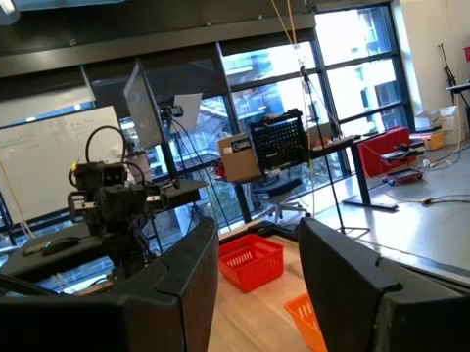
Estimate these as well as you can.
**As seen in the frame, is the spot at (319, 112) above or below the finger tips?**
The spot at (319, 112) appears above the finger tips in the frame.

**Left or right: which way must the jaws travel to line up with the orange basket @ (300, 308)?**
It's right for the orange basket @ (300, 308).

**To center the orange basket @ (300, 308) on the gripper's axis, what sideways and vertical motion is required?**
It's 78 millimetres right and 260 millimetres down.

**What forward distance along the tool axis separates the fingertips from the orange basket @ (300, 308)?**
About 238 millimetres, forward only.

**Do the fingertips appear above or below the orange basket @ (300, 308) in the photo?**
The fingertips appear above the orange basket @ (300, 308) in the photo.

